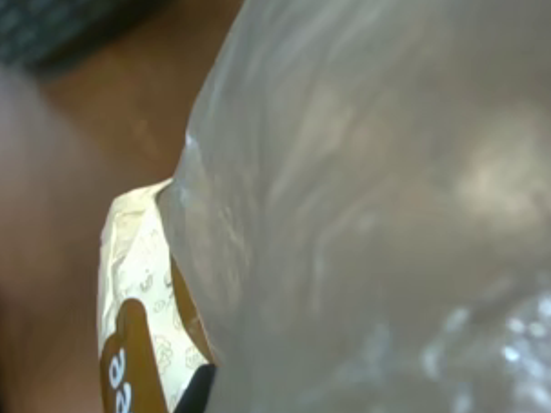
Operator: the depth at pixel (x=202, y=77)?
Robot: 550 mm
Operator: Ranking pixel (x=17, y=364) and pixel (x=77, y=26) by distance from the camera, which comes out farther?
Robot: pixel (x=77, y=26)
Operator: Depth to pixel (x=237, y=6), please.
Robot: 573 mm
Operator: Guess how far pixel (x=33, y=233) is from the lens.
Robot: 533 mm
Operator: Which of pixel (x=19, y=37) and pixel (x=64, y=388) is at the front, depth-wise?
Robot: pixel (x=64, y=388)
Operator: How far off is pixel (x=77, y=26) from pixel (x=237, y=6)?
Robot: 157 mm
